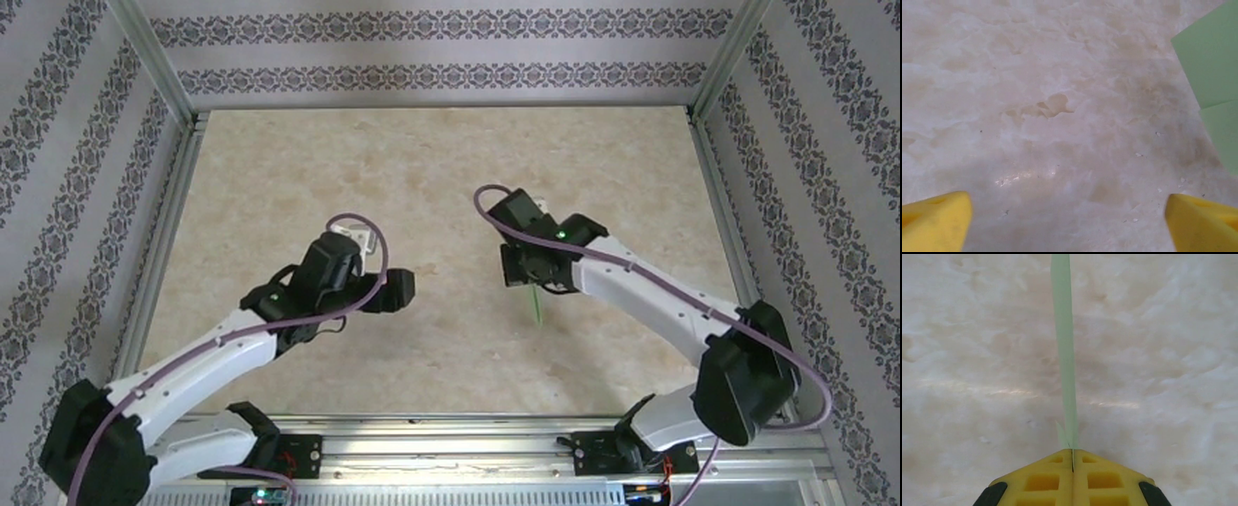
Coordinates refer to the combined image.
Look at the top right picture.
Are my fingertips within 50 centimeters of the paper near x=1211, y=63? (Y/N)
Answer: Y
